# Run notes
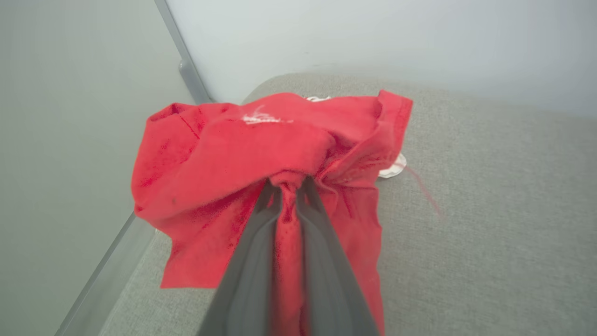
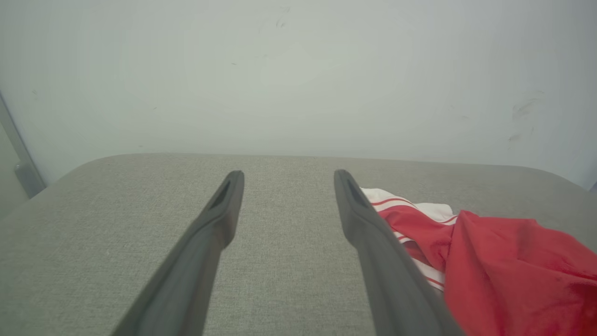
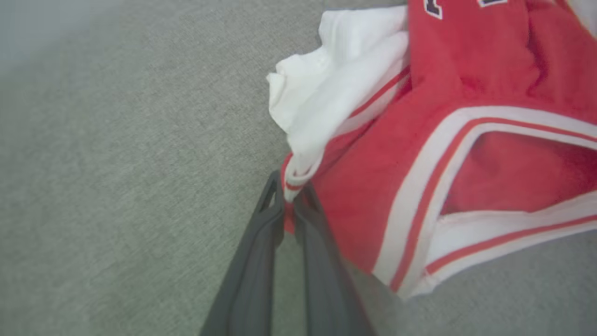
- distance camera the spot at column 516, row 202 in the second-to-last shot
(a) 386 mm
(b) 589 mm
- (a) 386 mm
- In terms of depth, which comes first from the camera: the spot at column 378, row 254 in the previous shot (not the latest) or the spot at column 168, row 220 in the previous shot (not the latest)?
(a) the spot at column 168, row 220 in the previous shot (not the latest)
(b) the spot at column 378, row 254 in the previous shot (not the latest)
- (b) the spot at column 378, row 254 in the previous shot (not the latest)
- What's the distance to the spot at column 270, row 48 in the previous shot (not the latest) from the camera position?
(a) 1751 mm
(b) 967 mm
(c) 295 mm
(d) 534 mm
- (d) 534 mm
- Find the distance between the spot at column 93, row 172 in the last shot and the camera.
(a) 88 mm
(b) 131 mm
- (b) 131 mm
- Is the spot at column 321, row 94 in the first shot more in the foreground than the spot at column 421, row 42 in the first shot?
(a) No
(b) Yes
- (b) Yes
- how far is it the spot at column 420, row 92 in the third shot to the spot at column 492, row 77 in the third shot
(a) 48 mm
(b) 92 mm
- (a) 48 mm
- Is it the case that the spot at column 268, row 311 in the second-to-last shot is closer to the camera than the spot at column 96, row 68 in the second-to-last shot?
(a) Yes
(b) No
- (a) Yes
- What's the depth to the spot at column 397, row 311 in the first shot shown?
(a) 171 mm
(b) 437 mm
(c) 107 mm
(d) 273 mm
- (a) 171 mm
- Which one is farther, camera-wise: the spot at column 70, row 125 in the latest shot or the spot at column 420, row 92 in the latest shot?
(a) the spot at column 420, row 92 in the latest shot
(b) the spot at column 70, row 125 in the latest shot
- (b) the spot at column 70, row 125 in the latest shot
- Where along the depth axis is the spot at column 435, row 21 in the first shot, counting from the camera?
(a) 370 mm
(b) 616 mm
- (a) 370 mm
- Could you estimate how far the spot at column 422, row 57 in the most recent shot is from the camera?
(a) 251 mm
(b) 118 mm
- (b) 118 mm
